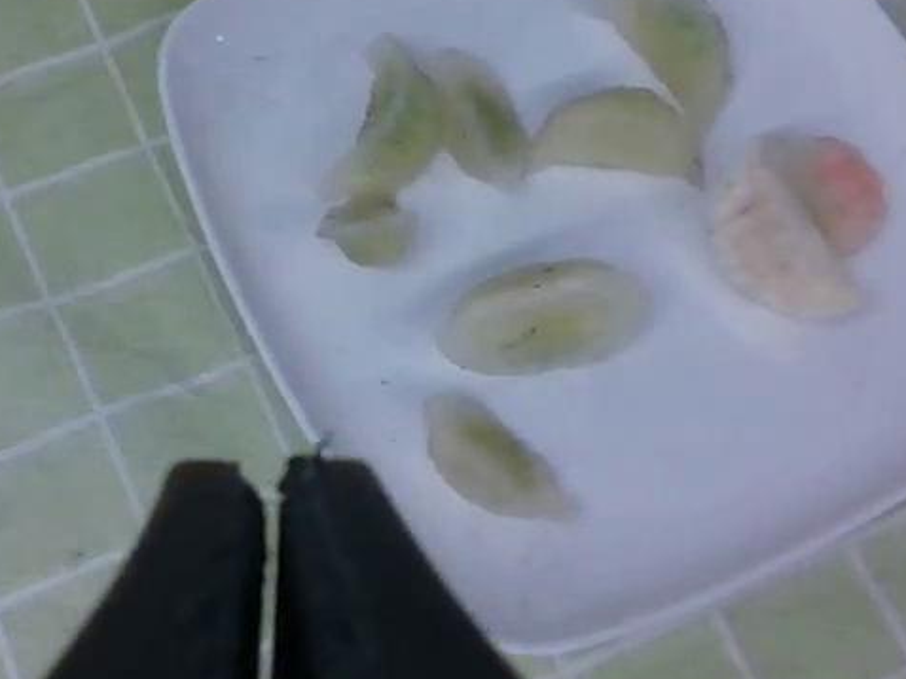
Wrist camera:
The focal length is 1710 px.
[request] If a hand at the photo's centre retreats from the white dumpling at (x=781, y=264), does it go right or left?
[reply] Left.
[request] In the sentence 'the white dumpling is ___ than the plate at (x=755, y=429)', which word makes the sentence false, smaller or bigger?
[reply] Bigger.
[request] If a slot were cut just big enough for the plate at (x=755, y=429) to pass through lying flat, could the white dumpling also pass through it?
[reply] Yes.
